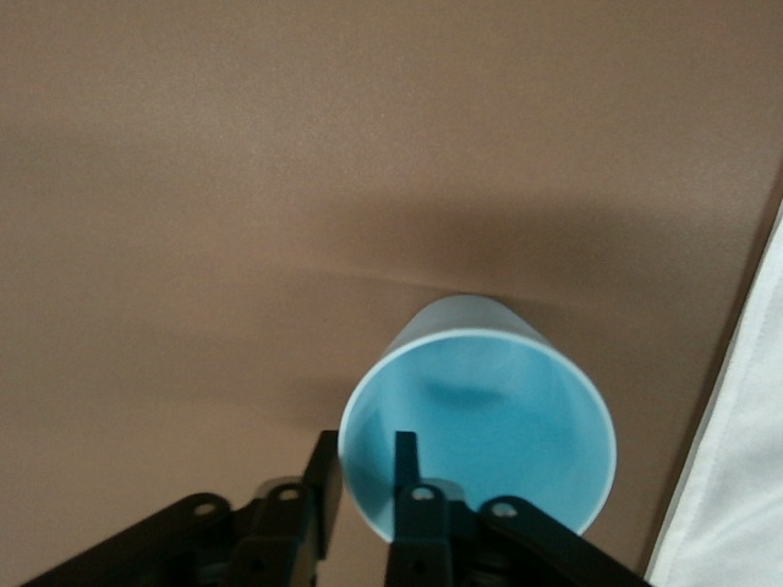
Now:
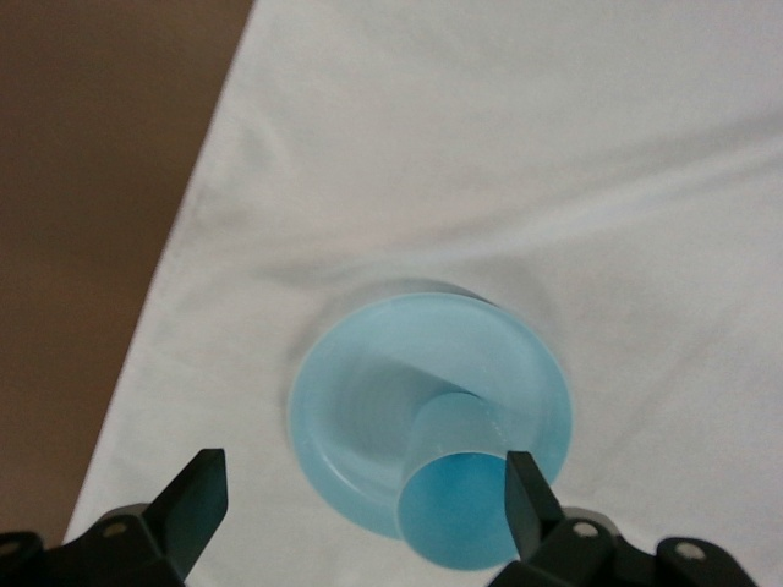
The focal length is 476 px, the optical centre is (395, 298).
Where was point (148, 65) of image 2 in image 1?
[651, 240]
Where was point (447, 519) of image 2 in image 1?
out of view
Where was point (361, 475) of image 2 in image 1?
out of view
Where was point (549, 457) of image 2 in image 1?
out of view
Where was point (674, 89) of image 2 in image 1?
out of view
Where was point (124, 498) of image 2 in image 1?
out of view
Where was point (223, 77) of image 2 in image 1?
[762, 226]
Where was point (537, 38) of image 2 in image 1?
out of view
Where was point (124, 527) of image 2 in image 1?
on the gripper
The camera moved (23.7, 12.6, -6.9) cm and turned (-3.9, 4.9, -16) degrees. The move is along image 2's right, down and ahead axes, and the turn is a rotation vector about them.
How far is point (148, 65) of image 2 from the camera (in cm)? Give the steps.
Match in image 1: (651, 240)
Lens distortion: small
Corrected for the turn = (651, 240) rotated by (3.9, -4.9, 16) degrees = (612, 275)
Shift in x = 612 - 148 = 464 px
Pixels from centre = 612 - 395 = 217 px
Depth = (focal length × move right - pixels from centre × move ahead) / shift = (476 × 23.7 - 217 × (-6.9)) / 464 = (11281.2 - (-1497.3)) / 464 = 12778.5 / 464 = 27.5 cm
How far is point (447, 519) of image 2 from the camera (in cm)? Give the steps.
Match in image 1: out of view, so can't triangulate
Depth by eye ≈ 27.3 cm
